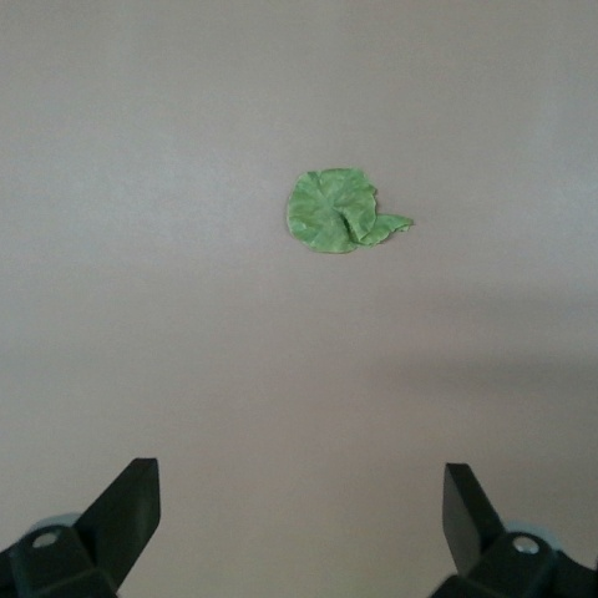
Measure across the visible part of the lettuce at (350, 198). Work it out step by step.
True size: about 10.2 cm
Edges: (350, 168), (350, 252)
Size in pixels = 252 - 168 = 84 px
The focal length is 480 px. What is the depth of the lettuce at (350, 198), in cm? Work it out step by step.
Depth = focal length * true size / size in pixels = 480 * 10.2 / 84 = 58.3 cm
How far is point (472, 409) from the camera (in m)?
0.626
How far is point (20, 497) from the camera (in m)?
0.648
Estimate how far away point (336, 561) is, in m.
0.652
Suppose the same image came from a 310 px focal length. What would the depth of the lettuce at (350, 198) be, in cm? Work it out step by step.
Depth = focal length * true size / size in pixels = 310 * 10.2 / 84 = 37.6 cm
